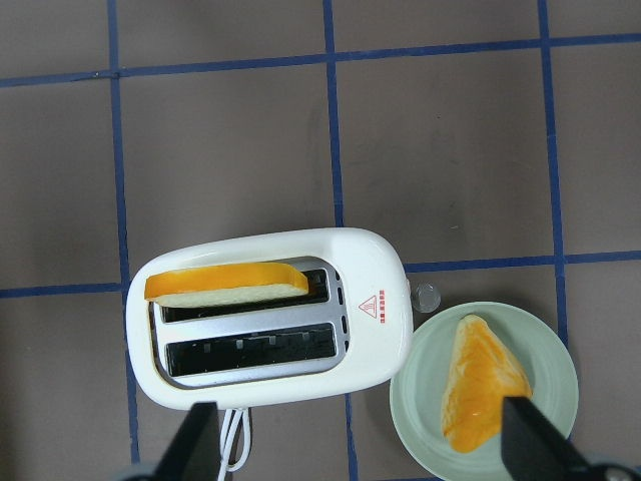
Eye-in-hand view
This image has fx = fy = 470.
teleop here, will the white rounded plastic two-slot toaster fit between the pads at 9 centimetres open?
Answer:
Nope
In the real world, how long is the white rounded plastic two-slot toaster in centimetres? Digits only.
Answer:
22.0
